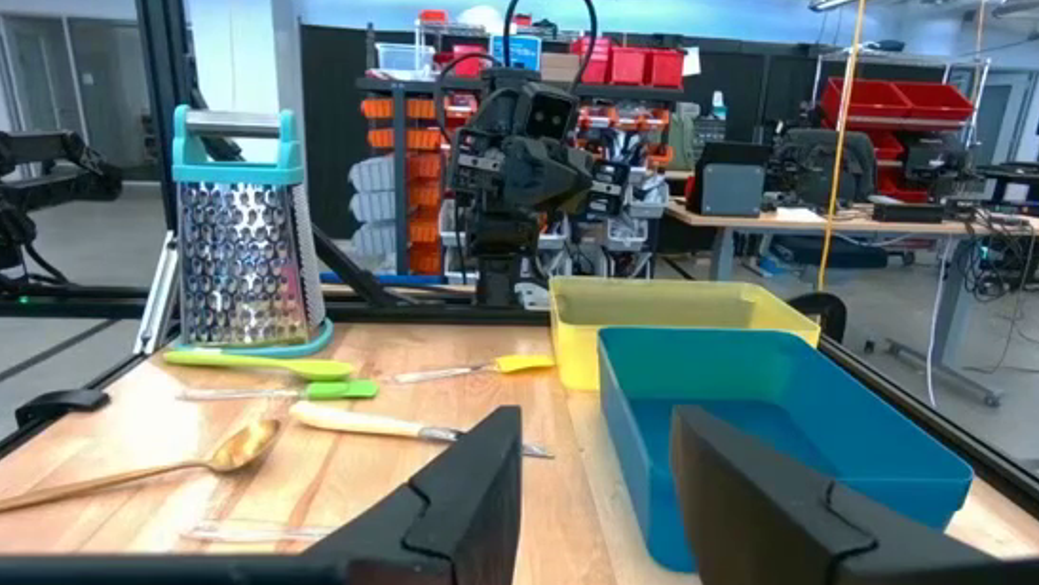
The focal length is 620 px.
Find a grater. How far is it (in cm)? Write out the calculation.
Pixel: (247, 255)
Edges: (242, 115), (254, 347)
Apparent span = sqrt((254 - 242)^2 + (347 - 115)^2) = 232 px
True span ≈ 23.2 cm
Depth = focal length * true span / apparent span = 620 * 23.2 / 232 = 62.0 cm
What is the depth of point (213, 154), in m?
0.651
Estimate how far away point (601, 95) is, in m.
2.178
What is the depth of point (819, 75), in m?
4.533
